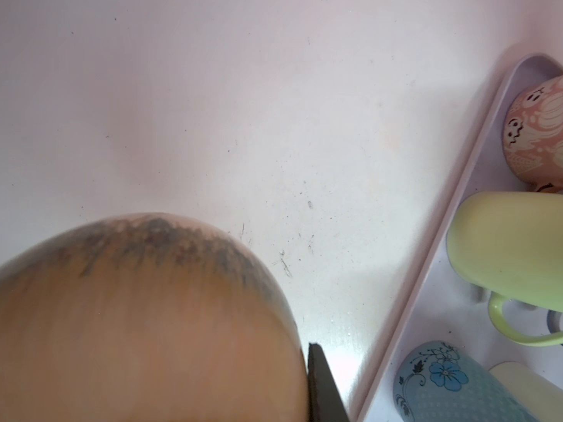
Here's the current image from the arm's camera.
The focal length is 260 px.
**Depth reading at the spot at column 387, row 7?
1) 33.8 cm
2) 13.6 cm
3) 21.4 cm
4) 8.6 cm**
3) 21.4 cm

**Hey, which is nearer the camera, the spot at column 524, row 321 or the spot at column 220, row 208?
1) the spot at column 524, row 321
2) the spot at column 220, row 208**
2) the spot at column 220, row 208

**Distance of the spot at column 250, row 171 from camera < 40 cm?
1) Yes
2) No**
1) Yes

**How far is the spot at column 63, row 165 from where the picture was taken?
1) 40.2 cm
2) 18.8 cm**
2) 18.8 cm

